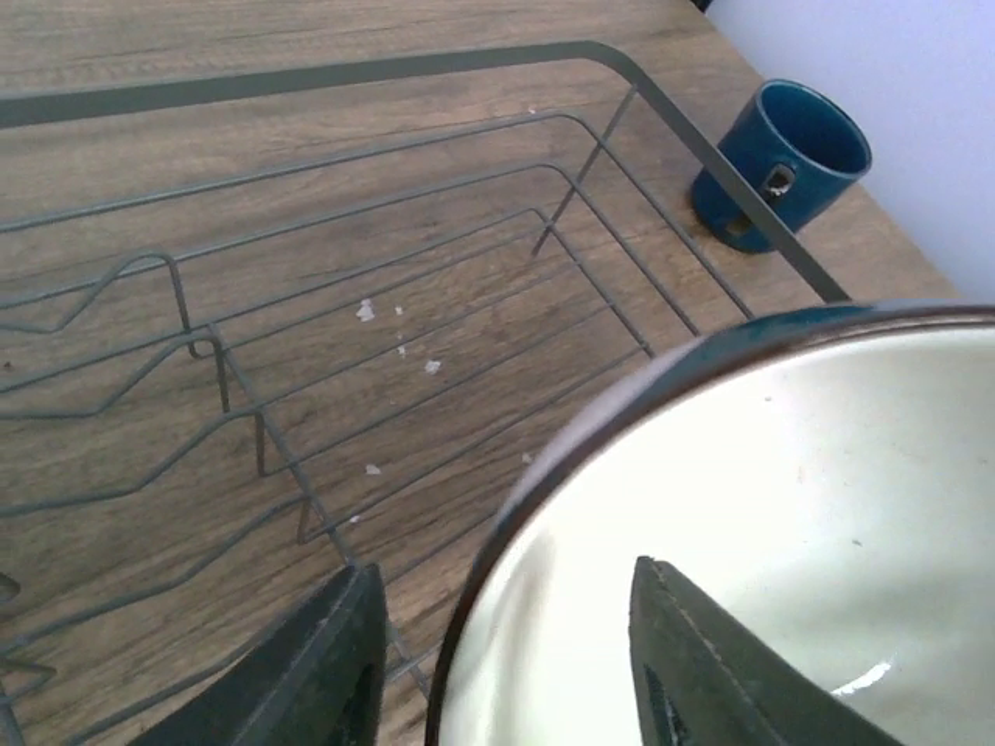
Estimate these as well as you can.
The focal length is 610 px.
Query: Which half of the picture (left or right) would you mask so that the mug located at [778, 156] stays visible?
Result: left
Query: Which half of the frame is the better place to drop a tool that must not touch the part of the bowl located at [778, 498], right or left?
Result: left
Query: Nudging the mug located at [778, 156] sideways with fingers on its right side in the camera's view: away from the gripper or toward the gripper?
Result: toward the gripper
